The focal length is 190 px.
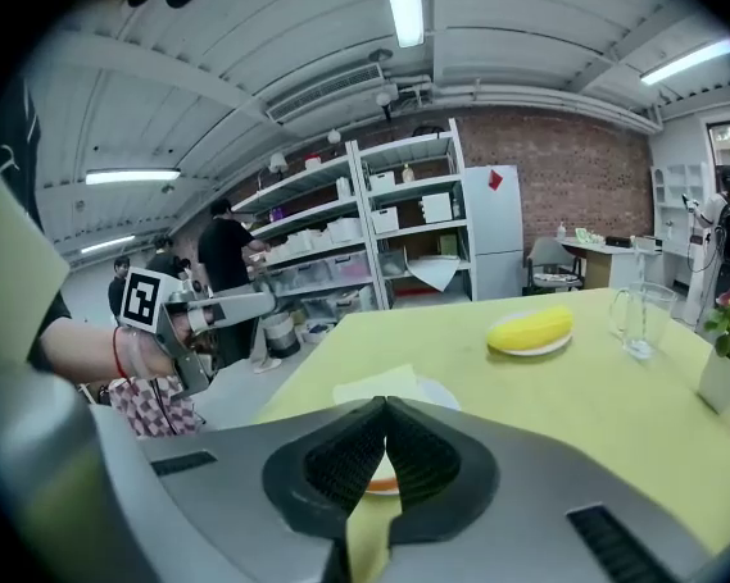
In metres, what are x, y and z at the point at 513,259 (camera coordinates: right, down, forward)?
(1.488, -0.346, 1.619)

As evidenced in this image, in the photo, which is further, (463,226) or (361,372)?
(463,226)

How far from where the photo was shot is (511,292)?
5.699 feet

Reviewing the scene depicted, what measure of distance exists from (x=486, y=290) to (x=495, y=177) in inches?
44.65

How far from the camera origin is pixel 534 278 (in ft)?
4.592

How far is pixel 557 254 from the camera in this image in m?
1.362

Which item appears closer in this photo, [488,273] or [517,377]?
[517,377]

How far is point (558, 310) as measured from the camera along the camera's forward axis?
223mm

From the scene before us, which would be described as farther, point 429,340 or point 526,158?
point 526,158

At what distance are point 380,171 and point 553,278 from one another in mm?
2249

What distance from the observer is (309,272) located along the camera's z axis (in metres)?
2.272

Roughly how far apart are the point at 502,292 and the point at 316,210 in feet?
7.196

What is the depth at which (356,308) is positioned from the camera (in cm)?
201.7

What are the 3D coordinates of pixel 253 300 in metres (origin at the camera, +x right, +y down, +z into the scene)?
(-0.144, 0.010, 0.235)

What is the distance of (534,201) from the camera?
1811mm

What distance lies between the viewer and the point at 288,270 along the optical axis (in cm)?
234.8

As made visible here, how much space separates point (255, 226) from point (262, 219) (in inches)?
16.21

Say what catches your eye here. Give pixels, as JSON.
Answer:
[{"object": "bread", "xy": [385, 385]}]
